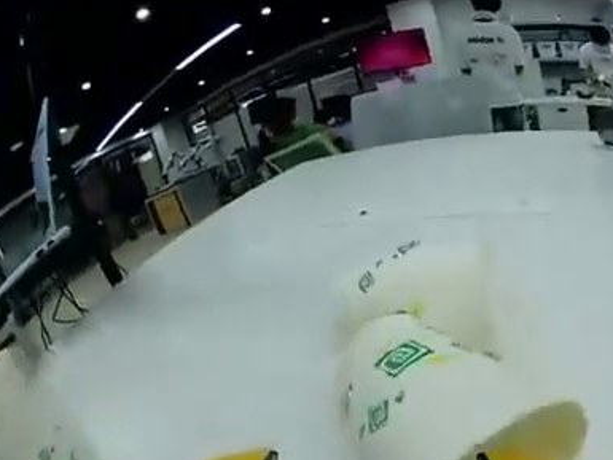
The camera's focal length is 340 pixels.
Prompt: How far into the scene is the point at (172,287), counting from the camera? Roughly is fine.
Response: 454 millimeters

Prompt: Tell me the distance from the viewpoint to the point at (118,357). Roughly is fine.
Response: 318 millimeters

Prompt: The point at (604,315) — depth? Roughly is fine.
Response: 138 millimeters

